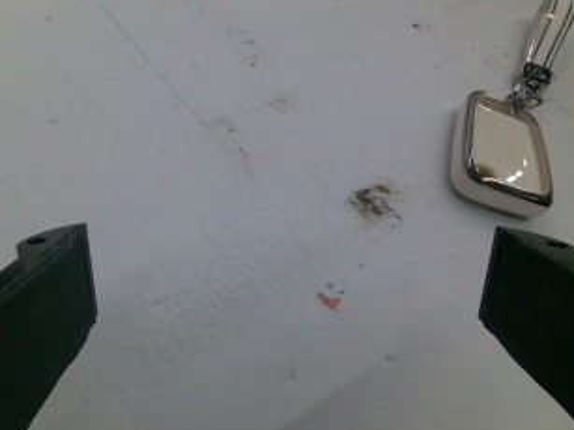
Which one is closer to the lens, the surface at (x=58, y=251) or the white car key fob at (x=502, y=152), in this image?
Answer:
The surface at (x=58, y=251), it seems.
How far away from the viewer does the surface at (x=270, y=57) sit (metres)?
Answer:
0.238 m or so.
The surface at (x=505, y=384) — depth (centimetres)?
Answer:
About 15.1 cm.
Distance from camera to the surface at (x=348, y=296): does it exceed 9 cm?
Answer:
Yep
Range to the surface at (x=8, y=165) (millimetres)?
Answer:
It's about 168 mm away.
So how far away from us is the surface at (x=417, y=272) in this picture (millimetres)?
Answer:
171 mm.
